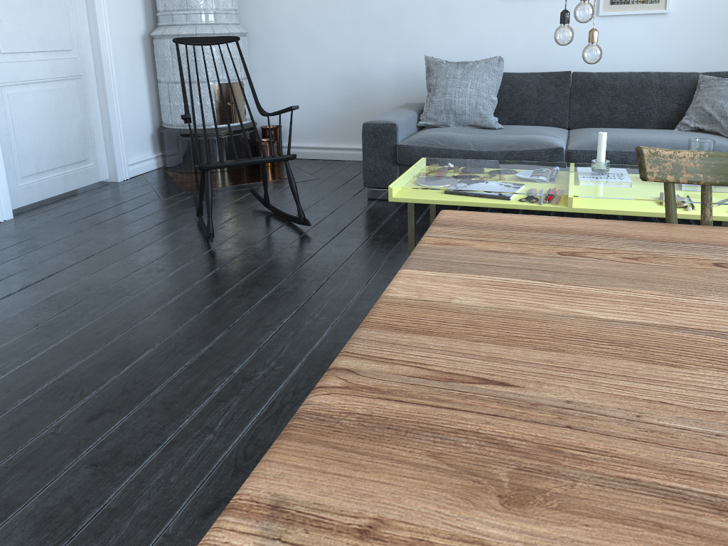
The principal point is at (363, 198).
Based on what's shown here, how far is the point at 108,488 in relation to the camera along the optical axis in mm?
1447

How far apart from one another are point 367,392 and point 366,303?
1.89m

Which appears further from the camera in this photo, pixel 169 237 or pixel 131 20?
pixel 131 20

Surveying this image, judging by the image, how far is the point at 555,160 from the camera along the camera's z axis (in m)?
3.42

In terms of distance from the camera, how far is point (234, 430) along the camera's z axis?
5.40 feet

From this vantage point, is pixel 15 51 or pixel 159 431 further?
pixel 15 51

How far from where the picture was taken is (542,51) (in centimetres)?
442

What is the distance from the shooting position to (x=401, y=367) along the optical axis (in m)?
0.56

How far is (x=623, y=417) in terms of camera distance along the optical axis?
478mm

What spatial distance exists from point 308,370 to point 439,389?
4.82ft

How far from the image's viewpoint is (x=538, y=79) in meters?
4.12

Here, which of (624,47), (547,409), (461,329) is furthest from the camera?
(624,47)

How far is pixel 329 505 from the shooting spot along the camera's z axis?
40 cm

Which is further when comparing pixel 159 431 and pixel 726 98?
pixel 726 98

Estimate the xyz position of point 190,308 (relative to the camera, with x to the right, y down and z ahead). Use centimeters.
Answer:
(-66, 42, 240)

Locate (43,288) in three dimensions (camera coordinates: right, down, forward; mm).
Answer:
(-1346, 378, 2632)

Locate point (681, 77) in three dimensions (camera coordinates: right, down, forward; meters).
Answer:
(1.96, -0.75, 3.86)

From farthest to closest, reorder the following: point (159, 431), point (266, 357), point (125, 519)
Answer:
point (266, 357) → point (159, 431) → point (125, 519)

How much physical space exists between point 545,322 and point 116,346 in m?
1.83

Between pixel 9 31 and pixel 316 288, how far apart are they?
8.52 feet

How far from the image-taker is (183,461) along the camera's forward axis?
1.53 meters

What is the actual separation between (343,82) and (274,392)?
3.46m

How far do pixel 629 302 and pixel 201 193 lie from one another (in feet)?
9.91
